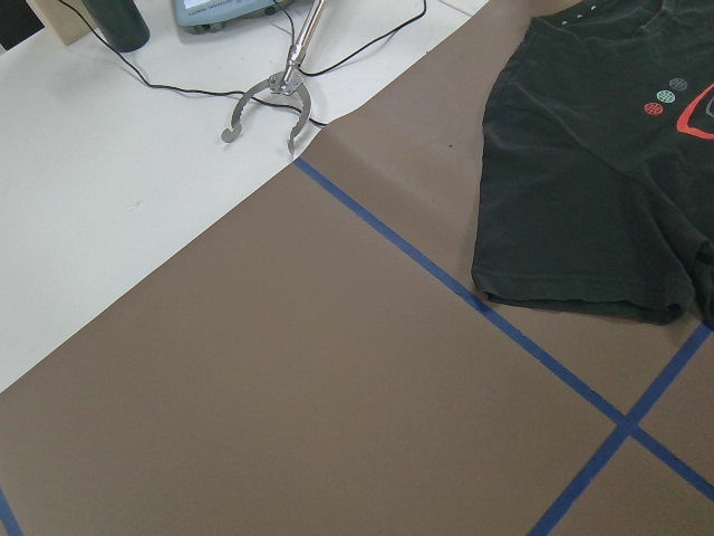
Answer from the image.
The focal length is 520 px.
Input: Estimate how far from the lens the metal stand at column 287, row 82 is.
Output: 74.2cm.
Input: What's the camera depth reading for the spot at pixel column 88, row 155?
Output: 76.2cm.
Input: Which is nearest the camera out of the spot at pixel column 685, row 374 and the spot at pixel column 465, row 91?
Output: The spot at pixel column 685, row 374.
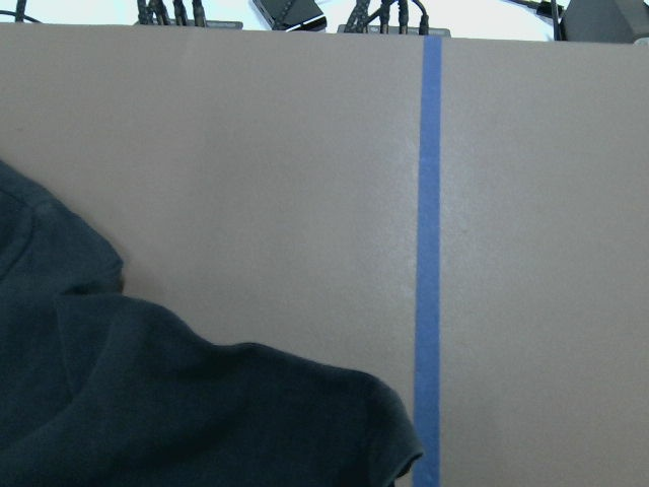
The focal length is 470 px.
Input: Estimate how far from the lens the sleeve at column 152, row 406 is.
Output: 17.6cm.
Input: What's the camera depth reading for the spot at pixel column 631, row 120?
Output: 23.8cm.
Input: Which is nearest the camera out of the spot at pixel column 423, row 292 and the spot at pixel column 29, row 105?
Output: The spot at pixel column 423, row 292.
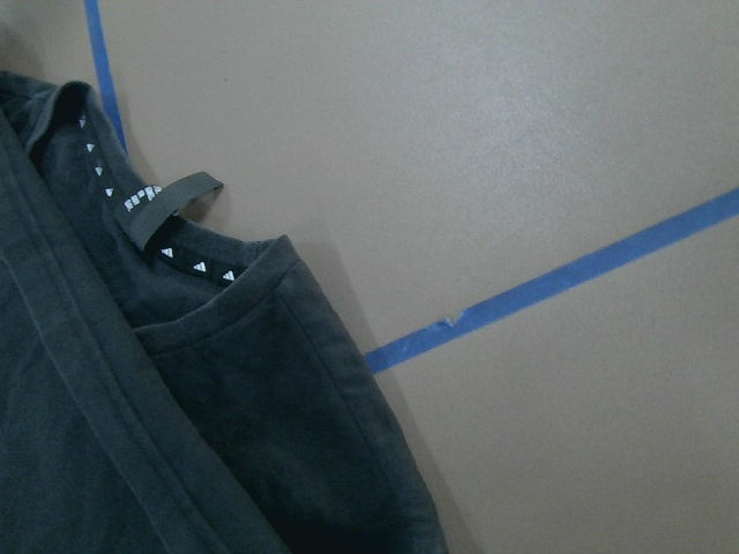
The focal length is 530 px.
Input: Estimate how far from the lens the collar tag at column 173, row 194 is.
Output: 27.2cm.
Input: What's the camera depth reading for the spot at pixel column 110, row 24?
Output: 35.1cm.
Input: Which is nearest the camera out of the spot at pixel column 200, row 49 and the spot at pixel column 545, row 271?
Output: The spot at pixel column 545, row 271.
